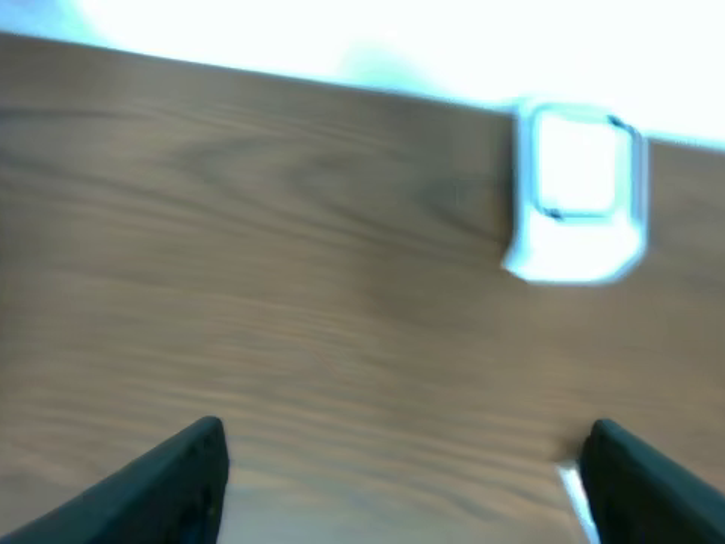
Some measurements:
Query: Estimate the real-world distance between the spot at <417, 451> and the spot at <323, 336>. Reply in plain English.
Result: The vector from the spot at <417, 451> to the spot at <323, 336> has a length of 11.0 cm.
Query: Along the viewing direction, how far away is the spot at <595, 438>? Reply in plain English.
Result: The camera sees the spot at <595, 438> at a depth of 8.7 cm.
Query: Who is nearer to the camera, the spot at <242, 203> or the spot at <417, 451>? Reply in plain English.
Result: Between the spot at <242, 203> and the spot at <417, 451>, the lens is nearest to the spot at <417, 451>.
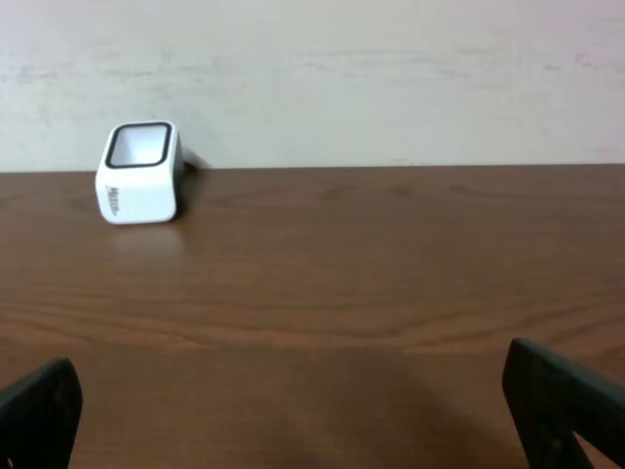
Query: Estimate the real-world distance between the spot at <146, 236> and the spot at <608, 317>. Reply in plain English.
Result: The vector from the spot at <146, 236> to the spot at <608, 317> has a length of 43.7 cm.
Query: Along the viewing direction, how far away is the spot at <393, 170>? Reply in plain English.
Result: The camera sees the spot at <393, 170> at a depth of 60.3 cm.
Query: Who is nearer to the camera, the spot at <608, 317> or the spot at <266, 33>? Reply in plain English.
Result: Between the spot at <608, 317> and the spot at <266, 33>, the lens is nearest to the spot at <608, 317>.
